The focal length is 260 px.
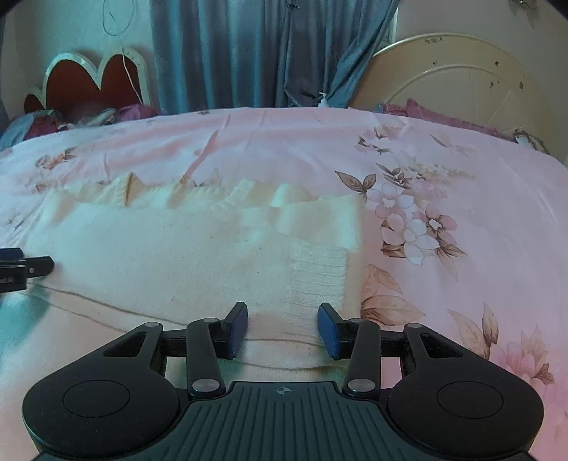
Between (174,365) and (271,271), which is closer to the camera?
(174,365)

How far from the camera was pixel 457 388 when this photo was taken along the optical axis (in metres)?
0.05

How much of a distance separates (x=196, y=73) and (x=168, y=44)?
0.904ft

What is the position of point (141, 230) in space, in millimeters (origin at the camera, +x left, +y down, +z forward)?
(131, -14, 223)

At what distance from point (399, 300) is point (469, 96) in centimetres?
173.9

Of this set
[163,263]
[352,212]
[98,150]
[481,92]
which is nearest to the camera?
[163,263]

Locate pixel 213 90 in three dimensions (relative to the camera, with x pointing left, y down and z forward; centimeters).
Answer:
(39.5, -89.9, 131.5)

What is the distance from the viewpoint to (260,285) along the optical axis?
0.18 m

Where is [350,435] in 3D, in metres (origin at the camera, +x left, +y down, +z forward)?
(-0.014, 0.038, 0.041)

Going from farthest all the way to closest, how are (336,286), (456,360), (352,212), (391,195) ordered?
(391,195), (352,212), (336,286), (456,360)

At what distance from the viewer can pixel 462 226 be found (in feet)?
0.78

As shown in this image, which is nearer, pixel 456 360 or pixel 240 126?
pixel 456 360

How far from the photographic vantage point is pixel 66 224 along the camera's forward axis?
234 millimetres

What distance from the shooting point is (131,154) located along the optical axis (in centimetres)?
33.6

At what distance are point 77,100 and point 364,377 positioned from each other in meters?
2.23

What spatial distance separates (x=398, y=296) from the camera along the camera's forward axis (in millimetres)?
188

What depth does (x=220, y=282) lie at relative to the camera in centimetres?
18.6

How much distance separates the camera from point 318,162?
316 millimetres

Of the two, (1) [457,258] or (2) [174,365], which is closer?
(2) [174,365]

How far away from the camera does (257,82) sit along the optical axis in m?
1.25

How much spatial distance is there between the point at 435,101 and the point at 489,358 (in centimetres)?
164.3

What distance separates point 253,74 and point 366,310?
1.47m

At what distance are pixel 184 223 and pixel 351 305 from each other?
158 millimetres
